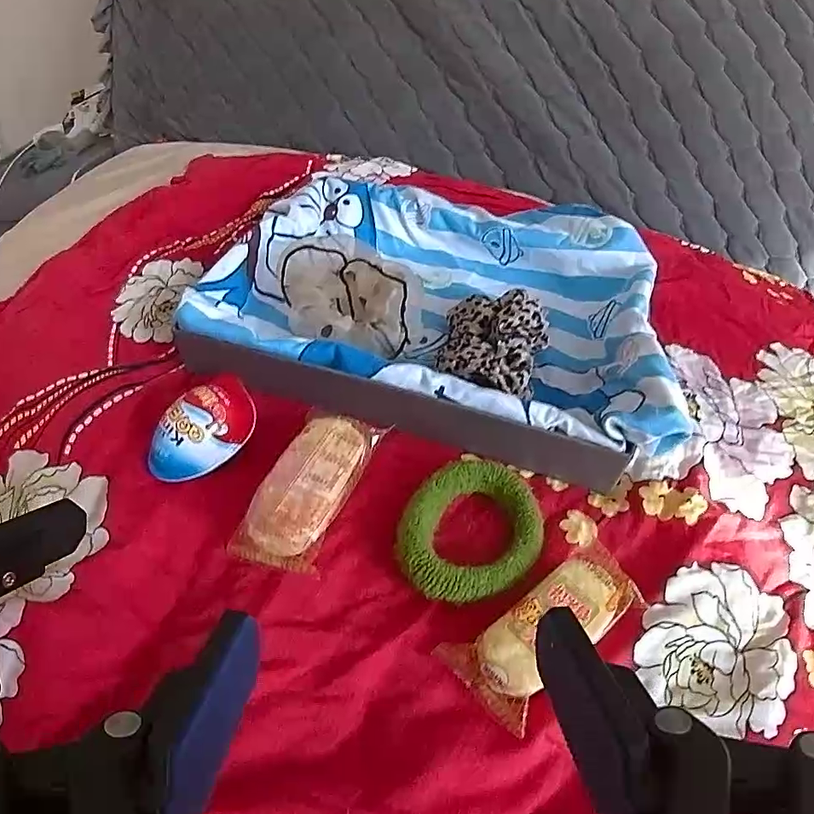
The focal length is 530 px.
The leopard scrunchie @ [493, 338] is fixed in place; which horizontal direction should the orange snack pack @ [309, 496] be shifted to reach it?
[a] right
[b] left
a
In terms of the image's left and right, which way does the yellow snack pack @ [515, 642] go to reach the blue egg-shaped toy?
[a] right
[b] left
b
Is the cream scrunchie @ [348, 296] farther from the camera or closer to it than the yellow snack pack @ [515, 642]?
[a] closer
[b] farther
b
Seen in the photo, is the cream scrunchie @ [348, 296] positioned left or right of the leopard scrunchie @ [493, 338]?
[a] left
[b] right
a
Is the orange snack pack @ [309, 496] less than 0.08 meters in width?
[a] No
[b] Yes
b
